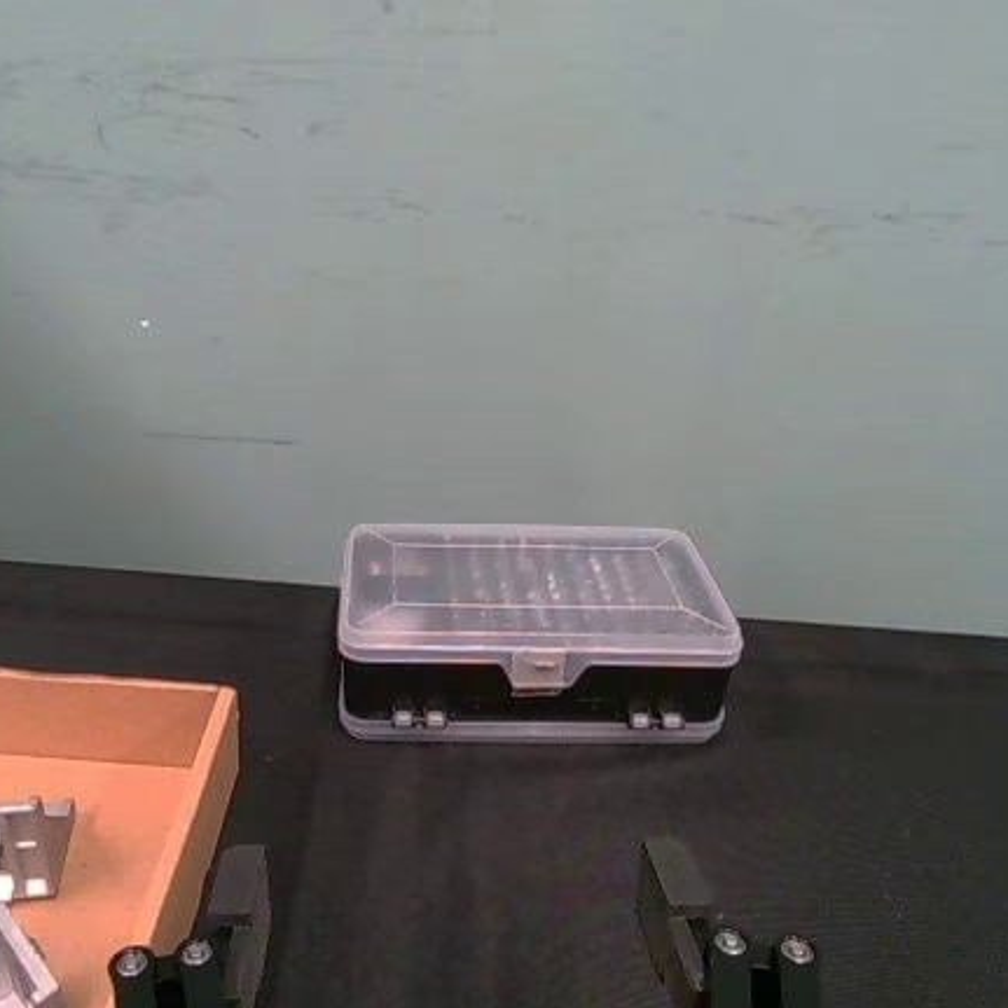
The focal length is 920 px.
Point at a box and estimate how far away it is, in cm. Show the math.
Position in the image: (482, 632)
Edges: (337, 632), (740, 632)
Size in pixels = 740 - 337 = 403 px
Real size ≈ 15.5 cm
Distance = focal length · real size / size in pixels = 920 · 15.5 / 403 = 35.4 cm
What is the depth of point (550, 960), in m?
0.289
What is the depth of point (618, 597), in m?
0.373
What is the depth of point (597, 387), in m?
0.668
